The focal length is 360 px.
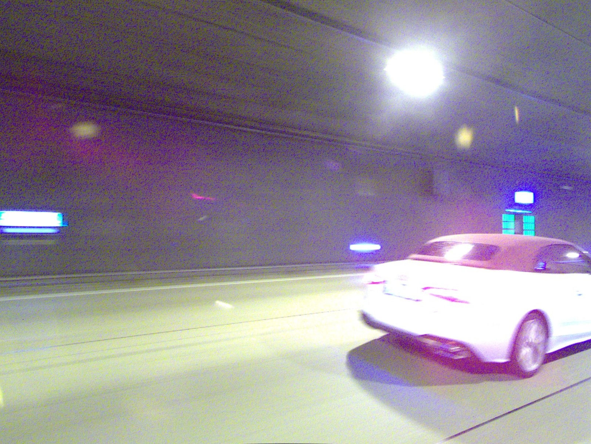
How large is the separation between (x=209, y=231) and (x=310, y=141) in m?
4.67

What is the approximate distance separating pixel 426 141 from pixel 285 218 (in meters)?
6.87

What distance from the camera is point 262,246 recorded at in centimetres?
1136

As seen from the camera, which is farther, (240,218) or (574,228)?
(574,228)

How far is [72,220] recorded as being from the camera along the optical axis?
876 centimetres

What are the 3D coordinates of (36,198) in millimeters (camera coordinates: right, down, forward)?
(-5999, -531, 8347)

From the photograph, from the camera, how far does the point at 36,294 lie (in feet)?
22.7

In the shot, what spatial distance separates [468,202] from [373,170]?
19.5ft

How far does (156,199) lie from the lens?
9.77 metres

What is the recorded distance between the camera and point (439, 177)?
14.9 meters

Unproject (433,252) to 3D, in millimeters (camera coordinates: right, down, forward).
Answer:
(1339, 284, 3551)

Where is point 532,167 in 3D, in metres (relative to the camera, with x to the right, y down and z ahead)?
(12.51, -2.75, 19.38)

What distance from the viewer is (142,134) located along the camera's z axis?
9591 mm

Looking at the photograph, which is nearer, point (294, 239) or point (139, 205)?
point (139, 205)

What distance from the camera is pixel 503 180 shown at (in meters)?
18.2

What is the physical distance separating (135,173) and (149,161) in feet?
1.65

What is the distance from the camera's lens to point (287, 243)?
38.8ft

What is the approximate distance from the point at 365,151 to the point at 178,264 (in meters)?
7.86

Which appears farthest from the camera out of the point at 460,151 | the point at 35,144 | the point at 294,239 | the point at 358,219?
the point at 460,151

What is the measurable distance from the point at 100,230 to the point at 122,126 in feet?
8.72

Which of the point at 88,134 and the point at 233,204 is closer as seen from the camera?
the point at 88,134

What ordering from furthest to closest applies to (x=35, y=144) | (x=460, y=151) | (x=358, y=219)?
(x=460, y=151), (x=358, y=219), (x=35, y=144)

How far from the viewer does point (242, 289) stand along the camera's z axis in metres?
7.80
